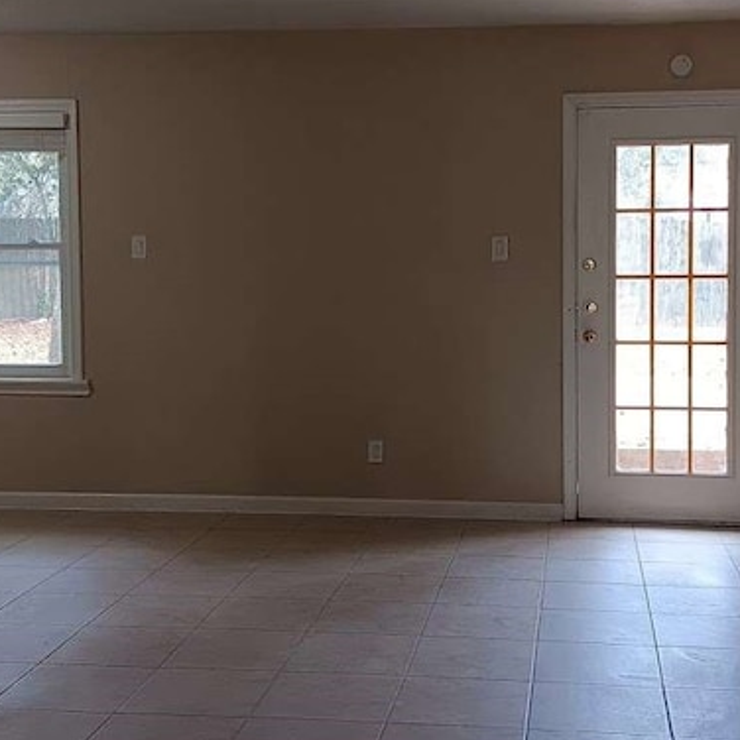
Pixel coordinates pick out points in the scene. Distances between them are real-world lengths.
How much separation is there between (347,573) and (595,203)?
2041 millimetres

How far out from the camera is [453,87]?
5.75m

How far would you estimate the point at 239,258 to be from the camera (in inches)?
236

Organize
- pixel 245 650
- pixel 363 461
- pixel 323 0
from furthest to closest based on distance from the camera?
pixel 363 461, pixel 323 0, pixel 245 650

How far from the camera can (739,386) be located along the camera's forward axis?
5.64 meters

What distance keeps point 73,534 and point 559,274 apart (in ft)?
8.20

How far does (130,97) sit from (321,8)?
1.20 meters

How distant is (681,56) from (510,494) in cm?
215

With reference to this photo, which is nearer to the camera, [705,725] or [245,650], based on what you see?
[705,725]

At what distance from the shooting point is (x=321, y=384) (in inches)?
236

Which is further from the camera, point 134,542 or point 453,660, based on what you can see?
point 134,542

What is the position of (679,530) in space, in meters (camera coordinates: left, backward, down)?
(-1.40, -5.66, 0.72)

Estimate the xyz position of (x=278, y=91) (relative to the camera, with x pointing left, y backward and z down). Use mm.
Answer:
(430, -5882, -1308)

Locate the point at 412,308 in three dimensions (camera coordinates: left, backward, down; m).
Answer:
(-0.20, -5.88, -0.29)

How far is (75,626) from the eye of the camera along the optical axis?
4411mm

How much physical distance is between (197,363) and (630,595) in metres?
2.44

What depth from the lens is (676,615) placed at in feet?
14.5

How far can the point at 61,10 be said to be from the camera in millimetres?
5367

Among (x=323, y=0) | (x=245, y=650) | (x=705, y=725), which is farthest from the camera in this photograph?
(x=323, y=0)

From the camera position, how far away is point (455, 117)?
18.9ft

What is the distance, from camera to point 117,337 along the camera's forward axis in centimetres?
613

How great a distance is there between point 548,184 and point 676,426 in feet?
4.12

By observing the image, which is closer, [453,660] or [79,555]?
[453,660]
